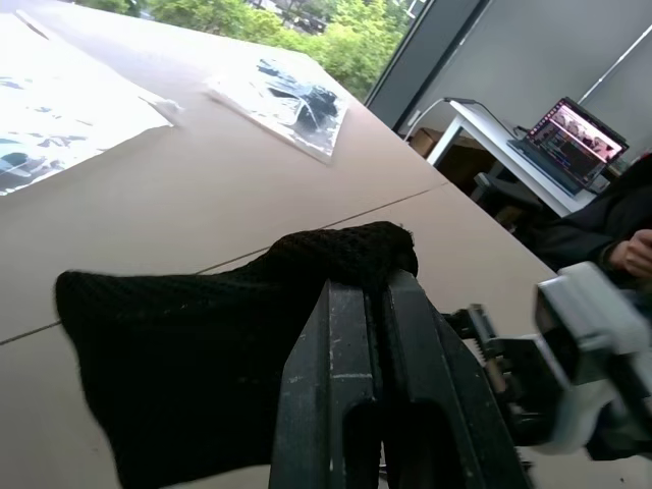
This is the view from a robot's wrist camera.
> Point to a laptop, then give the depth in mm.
(571,133), 1430 mm
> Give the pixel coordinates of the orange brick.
Not in the image
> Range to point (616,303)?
169 mm
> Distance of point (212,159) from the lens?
375 mm
